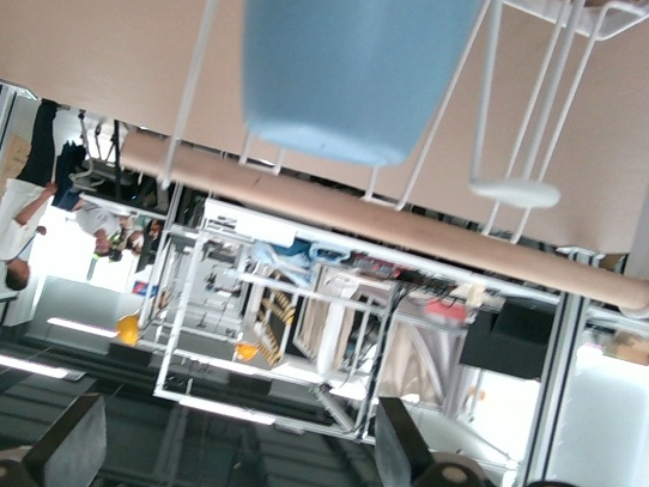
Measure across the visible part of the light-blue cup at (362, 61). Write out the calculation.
Physical span ~ 7.0 cm
Edge pixels: (243, 61), (458, 61)
Span in pixels = 458 - 243 = 215 px
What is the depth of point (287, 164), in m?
0.841
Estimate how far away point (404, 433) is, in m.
0.125
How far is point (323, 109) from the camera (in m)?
0.137
